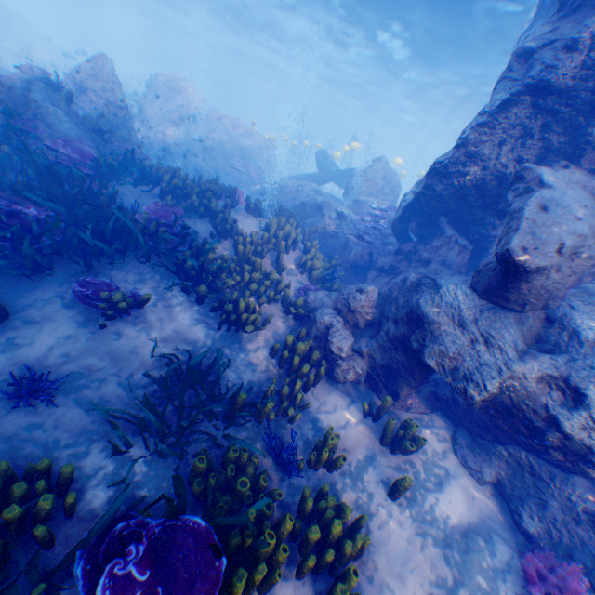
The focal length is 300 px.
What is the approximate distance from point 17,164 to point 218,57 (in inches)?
2400

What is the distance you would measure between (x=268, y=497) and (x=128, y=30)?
294 ft

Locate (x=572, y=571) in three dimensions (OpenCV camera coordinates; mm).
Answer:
(3871, 3857, 4191)

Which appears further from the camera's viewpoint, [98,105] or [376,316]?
[98,105]

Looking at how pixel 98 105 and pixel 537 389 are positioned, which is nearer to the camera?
pixel 537 389

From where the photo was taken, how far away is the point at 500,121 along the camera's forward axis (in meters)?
5.84

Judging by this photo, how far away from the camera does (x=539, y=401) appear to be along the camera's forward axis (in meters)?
4.22

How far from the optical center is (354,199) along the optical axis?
45.2ft

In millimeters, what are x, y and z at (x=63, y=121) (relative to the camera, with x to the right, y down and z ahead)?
(-6902, -5200, 8781)

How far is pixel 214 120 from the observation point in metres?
21.2

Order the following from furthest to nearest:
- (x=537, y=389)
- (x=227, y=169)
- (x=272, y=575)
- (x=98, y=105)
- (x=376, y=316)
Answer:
(x=227, y=169) → (x=98, y=105) → (x=376, y=316) → (x=537, y=389) → (x=272, y=575)

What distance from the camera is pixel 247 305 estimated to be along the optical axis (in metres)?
6.24

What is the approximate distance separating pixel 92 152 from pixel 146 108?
18700 mm

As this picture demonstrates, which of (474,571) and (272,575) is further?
(474,571)

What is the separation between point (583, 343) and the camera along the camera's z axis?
176 inches

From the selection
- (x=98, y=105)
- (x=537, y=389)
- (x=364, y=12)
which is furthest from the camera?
(x=364, y=12)

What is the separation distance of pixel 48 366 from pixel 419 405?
6.77 metres

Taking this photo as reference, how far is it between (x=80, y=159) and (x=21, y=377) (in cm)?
539

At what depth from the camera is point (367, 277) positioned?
29.4ft

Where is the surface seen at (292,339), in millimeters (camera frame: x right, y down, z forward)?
(-104, 864, 6074)

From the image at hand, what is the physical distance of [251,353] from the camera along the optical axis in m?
6.23

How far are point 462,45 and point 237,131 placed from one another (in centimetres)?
1504

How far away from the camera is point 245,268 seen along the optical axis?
709 centimetres
